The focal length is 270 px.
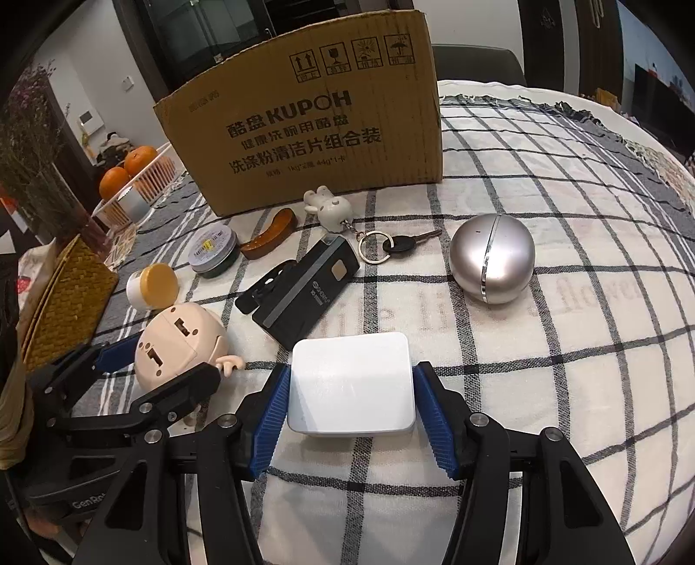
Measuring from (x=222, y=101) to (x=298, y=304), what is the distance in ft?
0.553

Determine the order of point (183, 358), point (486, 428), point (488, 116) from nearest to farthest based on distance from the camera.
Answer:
point (486, 428) → point (183, 358) → point (488, 116)

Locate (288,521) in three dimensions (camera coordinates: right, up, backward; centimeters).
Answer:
(-3.1, -11.0, -9.6)

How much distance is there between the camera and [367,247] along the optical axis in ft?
0.603

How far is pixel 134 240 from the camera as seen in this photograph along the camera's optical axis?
13.15 inches

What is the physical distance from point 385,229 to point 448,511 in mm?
181

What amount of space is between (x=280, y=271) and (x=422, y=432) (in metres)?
0.131

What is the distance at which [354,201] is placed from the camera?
21.8 cm

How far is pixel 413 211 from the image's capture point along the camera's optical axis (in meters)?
0.196

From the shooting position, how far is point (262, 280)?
170 mm

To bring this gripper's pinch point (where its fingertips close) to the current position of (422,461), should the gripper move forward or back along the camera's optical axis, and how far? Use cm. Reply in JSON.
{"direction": "back", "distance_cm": 2.6}

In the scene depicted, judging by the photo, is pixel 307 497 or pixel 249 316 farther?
pixel 249 316

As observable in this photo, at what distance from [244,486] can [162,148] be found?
0.738 m

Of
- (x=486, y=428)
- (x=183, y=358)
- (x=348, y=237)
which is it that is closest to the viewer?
(x=486, y=428)

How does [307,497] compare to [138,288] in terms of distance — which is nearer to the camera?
[307,497]

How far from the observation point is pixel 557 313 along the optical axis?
123 millimetres

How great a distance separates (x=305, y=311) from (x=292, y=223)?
9.8 centimetres

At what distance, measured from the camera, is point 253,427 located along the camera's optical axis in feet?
0.238

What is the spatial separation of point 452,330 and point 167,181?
58.3 cm

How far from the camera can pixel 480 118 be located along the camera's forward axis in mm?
291

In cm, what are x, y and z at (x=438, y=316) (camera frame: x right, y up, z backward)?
(4.8, -1.0, -14.3)

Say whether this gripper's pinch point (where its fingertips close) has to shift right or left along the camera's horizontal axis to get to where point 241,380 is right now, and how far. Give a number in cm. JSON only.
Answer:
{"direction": "left", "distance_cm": 6.8}

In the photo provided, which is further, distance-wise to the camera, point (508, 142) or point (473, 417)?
point (508, 142)

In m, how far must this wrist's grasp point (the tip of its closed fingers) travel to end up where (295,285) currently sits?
0.055

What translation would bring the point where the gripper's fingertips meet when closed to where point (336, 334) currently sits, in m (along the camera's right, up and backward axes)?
(-0.009, 0.016, -0.022)

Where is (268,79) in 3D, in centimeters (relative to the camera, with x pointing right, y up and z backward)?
(-5.8, 15.3, -13.3)

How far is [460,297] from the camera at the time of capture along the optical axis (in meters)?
0.146
